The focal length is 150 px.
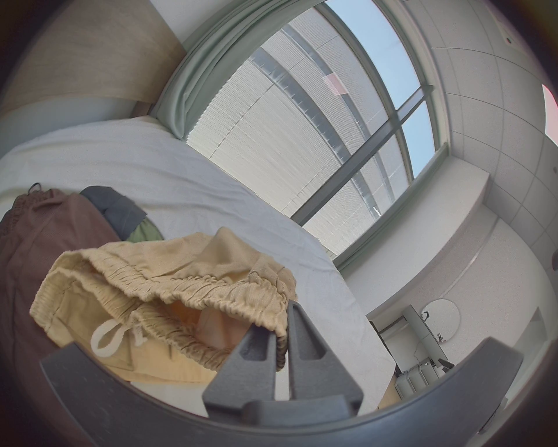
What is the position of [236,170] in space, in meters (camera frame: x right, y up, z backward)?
(-0.348, 0.446, -1.196)

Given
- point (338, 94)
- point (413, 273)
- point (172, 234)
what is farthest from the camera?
point (413, 273)

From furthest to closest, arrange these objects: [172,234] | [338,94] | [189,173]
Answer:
[338,94], [189,173], [172,234]

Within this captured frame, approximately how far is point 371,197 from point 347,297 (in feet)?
4.318

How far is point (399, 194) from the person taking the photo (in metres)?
1.845

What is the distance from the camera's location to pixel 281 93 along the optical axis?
931 mm

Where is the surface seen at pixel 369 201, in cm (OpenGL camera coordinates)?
(116.4, 28.5, -174.0)

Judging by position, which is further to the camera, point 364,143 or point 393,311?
point 393,311

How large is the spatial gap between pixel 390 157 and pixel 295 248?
1681mm

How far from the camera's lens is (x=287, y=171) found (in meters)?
1.355

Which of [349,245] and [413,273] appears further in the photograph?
[349,245]

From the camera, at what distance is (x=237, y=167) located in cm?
118.6

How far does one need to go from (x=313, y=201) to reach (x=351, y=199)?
0.485m

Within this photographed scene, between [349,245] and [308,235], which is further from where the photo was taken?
[349,245]

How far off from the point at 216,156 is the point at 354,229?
184.4 centimetres

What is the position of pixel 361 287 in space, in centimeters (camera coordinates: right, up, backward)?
(113.6, -87.1, -179.8)

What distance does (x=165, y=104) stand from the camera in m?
0.619

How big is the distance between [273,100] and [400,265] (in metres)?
2.265

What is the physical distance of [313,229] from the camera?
172.6cm

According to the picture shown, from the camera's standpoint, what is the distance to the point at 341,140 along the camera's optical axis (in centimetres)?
132.0

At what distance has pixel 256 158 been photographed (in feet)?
3.912

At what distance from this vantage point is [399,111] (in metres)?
1.185

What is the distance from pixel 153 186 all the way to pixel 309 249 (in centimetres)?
106.8
